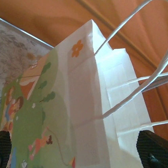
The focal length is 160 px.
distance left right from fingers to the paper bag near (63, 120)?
Left 0.5 inches

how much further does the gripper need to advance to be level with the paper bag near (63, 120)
Roughly 3.2 inches

